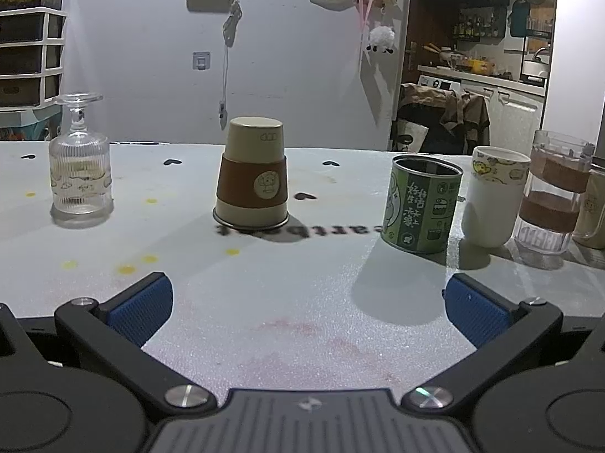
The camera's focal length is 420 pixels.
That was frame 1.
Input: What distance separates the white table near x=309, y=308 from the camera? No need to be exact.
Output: 291 millimetres
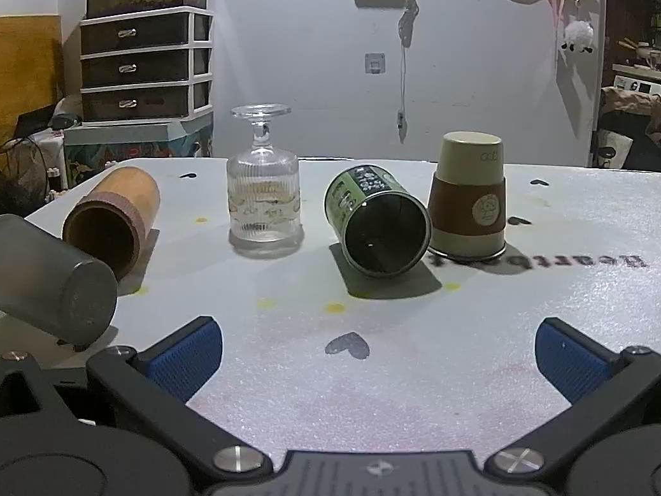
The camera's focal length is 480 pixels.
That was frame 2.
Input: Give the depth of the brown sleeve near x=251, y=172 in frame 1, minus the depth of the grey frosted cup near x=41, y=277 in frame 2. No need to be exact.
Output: 157 millimetres
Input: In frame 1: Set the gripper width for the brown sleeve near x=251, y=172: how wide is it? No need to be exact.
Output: 43 millimetres
